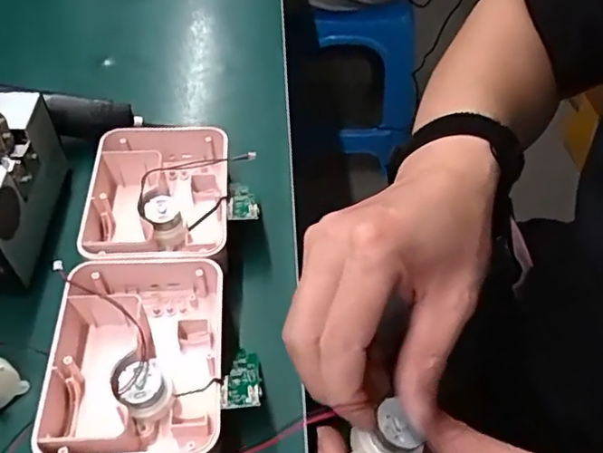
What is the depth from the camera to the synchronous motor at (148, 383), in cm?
33.0
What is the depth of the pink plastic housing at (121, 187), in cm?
43.5
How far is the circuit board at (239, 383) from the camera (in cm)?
33.8
